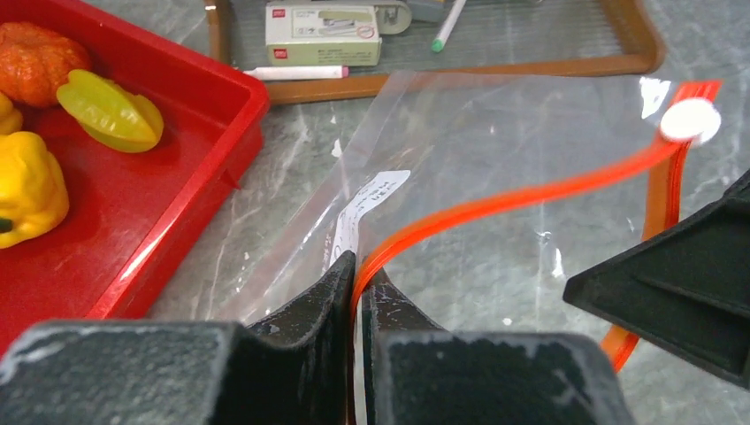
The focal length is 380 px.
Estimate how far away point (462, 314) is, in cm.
33.4
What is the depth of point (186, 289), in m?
0.327
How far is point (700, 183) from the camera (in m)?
0.402
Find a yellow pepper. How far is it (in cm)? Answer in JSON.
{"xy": [34, 204], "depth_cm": 29.3}
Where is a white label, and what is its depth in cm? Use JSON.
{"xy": [386, 181], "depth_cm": 37.8}
